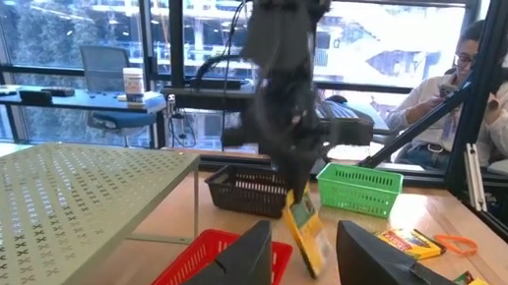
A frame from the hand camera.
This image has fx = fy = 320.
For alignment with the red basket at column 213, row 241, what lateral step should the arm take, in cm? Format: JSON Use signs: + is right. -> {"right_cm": -8.6}
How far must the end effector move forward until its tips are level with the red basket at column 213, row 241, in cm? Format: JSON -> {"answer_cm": 24.8}
